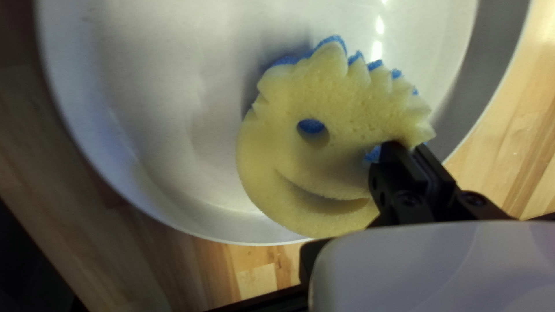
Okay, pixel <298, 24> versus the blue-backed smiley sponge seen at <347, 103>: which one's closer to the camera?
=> the blue-backed smiley sponge seen at <347, 103>
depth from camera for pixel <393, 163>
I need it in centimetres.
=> around 13.8 centimetres
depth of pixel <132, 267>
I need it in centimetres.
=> around 23.4 centimetres
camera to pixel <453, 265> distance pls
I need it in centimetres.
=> around 6.8 centimetres
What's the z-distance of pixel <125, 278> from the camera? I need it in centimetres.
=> around 23.9 centimetres
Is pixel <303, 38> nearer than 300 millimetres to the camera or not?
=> yes
